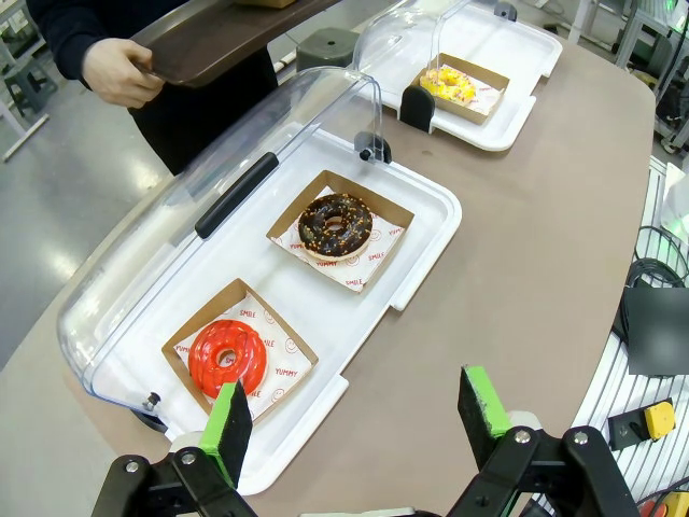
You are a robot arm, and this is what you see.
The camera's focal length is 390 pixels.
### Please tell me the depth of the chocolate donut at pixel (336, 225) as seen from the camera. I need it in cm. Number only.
48

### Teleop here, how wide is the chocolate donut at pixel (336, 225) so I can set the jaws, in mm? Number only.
91

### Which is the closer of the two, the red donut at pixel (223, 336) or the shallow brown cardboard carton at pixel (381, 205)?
red donut

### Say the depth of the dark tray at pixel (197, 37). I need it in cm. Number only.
48

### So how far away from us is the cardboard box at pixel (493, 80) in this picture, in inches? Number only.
24

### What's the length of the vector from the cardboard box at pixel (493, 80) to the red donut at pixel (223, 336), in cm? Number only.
61

